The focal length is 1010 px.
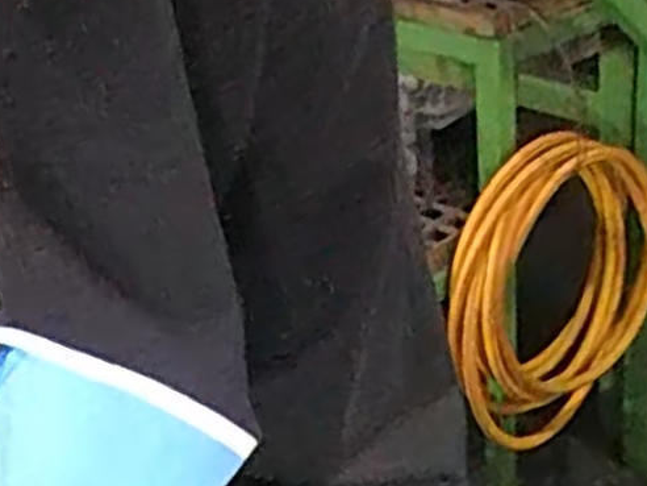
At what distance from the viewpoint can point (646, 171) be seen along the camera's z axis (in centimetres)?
123.9

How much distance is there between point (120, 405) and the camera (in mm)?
200

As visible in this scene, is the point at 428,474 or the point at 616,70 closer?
the point at 428,474

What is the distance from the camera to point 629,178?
4.048 ft

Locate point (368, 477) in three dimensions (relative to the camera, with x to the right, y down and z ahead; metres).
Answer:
(0.015, 0.076, 0.328)

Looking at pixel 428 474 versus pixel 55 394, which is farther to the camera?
pixel 428 474

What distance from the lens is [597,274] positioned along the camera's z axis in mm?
1309

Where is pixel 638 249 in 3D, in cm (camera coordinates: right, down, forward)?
(40.0, 0.8, 128.3)

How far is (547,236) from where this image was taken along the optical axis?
1350 millimetres

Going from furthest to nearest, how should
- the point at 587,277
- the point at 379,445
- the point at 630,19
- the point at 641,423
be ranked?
the point at 641,423 > the point at 587,277 > the point at 630,19 > the point at 379,445

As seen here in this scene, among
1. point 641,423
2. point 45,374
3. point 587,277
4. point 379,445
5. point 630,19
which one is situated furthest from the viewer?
point 641,423

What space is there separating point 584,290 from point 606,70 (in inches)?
11.41

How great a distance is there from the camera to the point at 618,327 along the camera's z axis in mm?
1313

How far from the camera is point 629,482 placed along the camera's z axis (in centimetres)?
153.4

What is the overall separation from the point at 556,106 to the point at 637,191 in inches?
5.70

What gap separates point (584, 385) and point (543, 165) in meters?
0.352

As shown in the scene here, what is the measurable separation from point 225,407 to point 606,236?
1.149 m

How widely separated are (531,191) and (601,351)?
284mm

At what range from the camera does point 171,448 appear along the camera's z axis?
0.207 metres

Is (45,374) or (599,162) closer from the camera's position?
(45,374)

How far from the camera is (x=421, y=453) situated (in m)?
0.340

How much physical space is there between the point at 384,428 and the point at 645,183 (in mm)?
1001

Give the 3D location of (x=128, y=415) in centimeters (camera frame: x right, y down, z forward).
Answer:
(-3.9, 3.4, 20.1)
